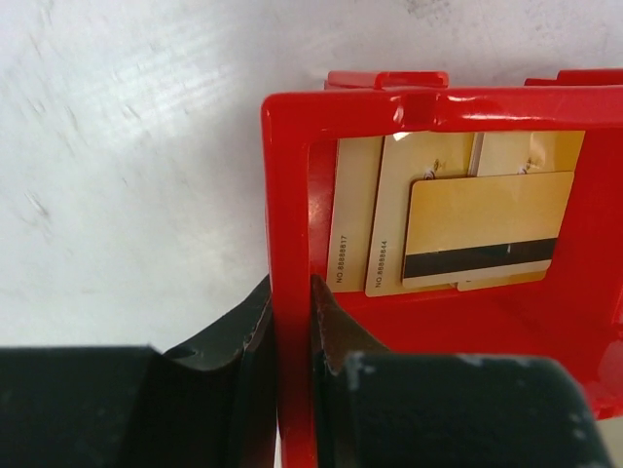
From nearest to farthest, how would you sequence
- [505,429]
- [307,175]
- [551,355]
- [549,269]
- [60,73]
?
[505,429], [307,175], [60,73], [551,355], [549,269]

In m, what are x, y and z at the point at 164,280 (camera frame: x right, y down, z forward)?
(-0.076, 0.022, 0.199)

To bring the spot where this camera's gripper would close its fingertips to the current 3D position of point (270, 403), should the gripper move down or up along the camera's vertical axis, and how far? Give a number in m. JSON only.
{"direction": "down", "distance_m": 0.029}

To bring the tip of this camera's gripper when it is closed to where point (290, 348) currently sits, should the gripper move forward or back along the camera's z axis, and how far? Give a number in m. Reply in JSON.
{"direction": "back", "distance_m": 0.041}

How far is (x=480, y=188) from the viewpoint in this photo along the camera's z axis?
18.3 centimetres

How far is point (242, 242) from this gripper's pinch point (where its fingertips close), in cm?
5.6

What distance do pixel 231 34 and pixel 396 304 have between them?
14.9 centimetres

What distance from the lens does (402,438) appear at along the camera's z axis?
2.9cm

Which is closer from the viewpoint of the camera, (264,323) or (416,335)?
(264,323)

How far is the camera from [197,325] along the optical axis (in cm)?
21.3

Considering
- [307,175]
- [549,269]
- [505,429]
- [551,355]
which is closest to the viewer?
[505,429]

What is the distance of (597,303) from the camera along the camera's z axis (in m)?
0.185

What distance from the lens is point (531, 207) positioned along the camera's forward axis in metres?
0.193

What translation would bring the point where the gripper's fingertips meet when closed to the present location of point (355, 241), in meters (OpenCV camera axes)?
(0.027, -0.016, 0.035)

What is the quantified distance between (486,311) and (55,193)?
21.9cm

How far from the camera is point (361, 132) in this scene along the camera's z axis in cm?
9.1

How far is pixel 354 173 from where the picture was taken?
0.170 m

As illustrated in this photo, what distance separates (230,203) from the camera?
186 mm

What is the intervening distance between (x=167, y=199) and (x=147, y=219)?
1.5 centimetres

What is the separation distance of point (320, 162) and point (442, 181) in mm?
59

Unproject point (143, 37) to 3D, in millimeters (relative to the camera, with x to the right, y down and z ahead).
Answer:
(-66, -80, 151)

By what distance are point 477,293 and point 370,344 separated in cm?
15.3

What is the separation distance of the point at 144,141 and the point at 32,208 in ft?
0.203

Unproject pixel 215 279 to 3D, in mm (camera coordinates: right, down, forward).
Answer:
(-50, 22, 203)

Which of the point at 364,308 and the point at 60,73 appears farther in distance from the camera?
the point at 364,308

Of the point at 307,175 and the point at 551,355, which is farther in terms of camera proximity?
the point at 551,355

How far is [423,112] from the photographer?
9.2 centimetres
